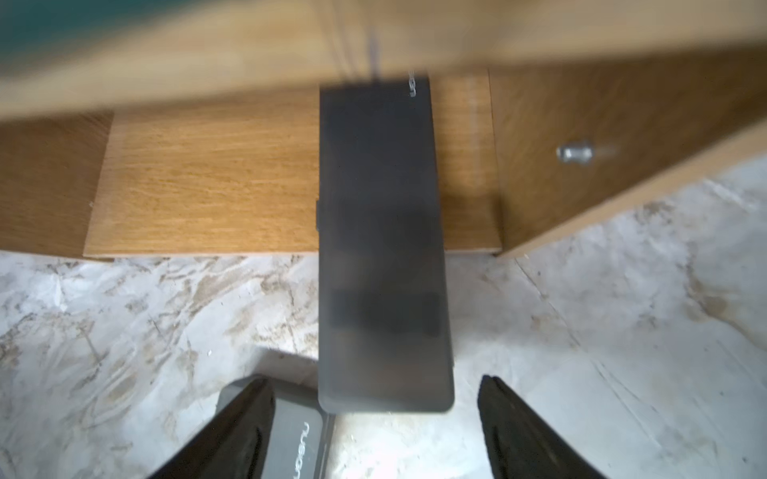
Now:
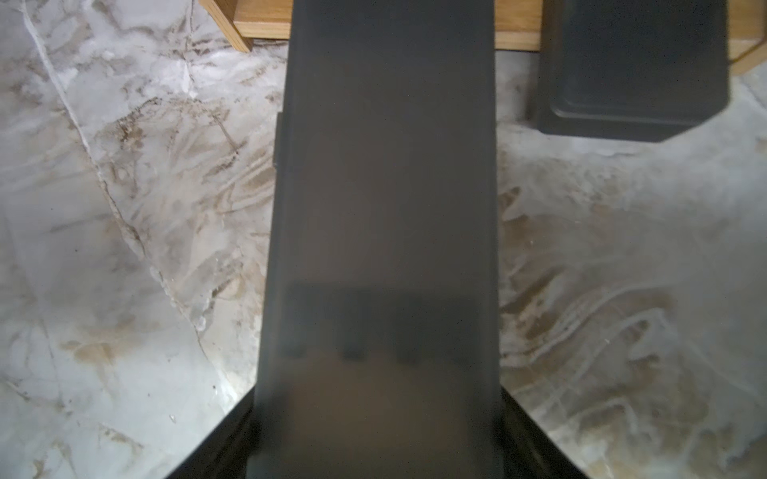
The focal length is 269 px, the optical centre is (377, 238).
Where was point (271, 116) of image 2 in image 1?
[129, 325]
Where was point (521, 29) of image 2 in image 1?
[314, 249]
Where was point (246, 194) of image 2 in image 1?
[107, 407]
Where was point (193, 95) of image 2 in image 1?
[63, 308]
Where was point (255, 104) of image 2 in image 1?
[116, 314]
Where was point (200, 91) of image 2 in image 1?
[69, 304]
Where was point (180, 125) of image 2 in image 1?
[51, 340]
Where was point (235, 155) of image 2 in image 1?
[98, 366]
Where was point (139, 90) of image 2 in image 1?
[17, 306]
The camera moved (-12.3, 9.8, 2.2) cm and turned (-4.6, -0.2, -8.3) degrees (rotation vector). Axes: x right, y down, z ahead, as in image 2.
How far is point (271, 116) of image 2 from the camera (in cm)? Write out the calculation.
Match in image 1: (129, 325)
Lens distortion: small, but non-square pixels can throw off triangulation
Estimated depth ~ 19.1 cm
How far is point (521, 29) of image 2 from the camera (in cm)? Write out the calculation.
Match in image 1: (314, 249)
Lens distortion: small, but non-square pixels can throw off triangulation
Estimated depth ~ 15.3 cm
